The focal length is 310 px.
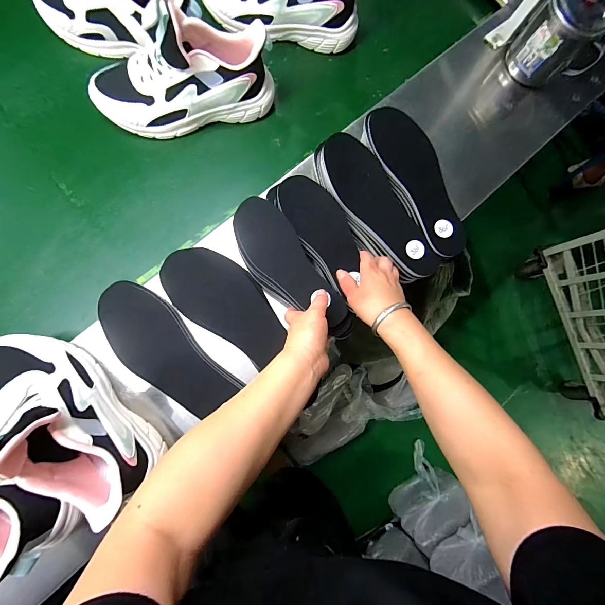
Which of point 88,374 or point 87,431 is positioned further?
point 88,374

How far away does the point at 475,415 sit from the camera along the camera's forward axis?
296mm

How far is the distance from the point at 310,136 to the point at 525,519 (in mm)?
562

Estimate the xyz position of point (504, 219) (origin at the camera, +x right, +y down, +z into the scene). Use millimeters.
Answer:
(982, -401, 1496)

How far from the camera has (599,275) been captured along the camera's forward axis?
1173mm

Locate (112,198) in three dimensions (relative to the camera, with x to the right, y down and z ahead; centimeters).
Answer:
(-29.9, -16.5, 48.7)

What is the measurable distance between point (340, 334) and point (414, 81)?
45.2cm

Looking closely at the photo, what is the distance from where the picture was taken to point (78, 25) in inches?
17.92

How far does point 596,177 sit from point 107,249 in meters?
2.075

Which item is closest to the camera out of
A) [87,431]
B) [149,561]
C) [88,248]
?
[149,561]

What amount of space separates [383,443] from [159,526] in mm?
1166

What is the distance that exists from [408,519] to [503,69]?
1248mm

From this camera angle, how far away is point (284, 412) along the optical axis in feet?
0.965

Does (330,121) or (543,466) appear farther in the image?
(330,121)

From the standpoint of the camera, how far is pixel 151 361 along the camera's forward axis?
414 mm

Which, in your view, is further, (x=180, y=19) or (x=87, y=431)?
(x=180, y=19)

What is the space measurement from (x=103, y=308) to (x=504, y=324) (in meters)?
1.624

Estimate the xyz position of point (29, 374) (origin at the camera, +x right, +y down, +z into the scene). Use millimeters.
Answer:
(-321, 85, 362)

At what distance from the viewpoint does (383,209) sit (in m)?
0.458

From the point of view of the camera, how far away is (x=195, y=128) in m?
0.496

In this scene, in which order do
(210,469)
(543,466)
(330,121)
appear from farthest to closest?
1. (330,121)
2. (543,466)
3. (210,469)

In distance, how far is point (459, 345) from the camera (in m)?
1.451

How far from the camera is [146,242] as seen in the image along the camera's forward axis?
1.652ft
